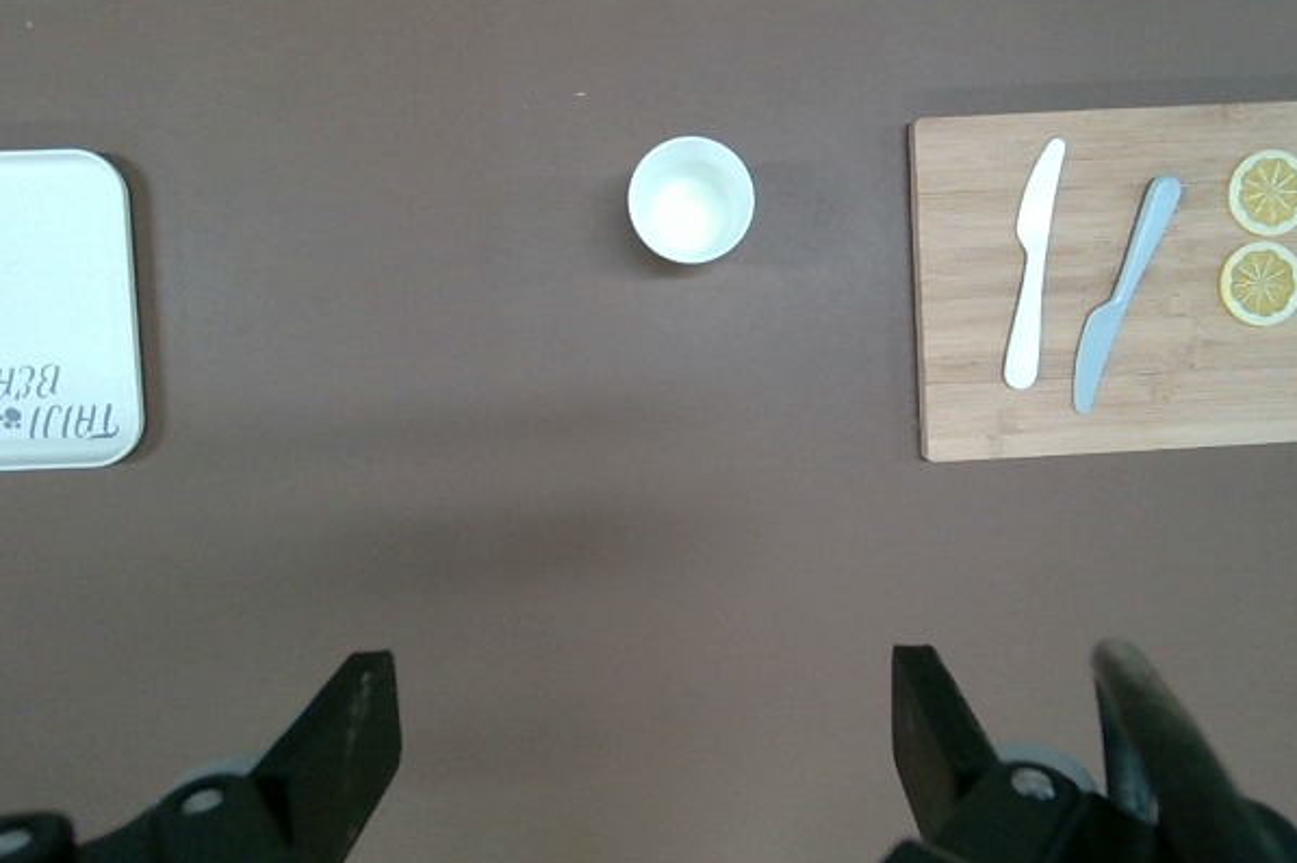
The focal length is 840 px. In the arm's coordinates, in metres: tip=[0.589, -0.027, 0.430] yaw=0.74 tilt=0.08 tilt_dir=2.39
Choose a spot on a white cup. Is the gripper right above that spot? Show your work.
White cup: pixel (690, 200)
Spot straight below the gripper: (682, 415)
Offset right in the image ~ 0.007 m
Offset up in the image ~ 0.148 m
Image right, in the arm's axes = (cos(yaw), sin(yaw)) = (cos(0.74), sin(0.74)) = (0.738, 0.674)
Image up, in the arm's axes = (-sin(yaw), cos(yaw)) = (-0.674, 0.738)
Move = offset right * image right + offset up * image up = 0.007 * (0.738, 0.674) + 0.148 * (-0.674, 0.738) = (-0.095, 0.114) m
Goal = tip + move = (0.589, -0.027) + (-0.095, 0.114) = (0.494, 0.087) m
Distance to move = sqrt((-0.095)**2 + 0.114**2) = 0.148 m
Lined up (within 0.02 m)? 0.148 >= 0.02, so no
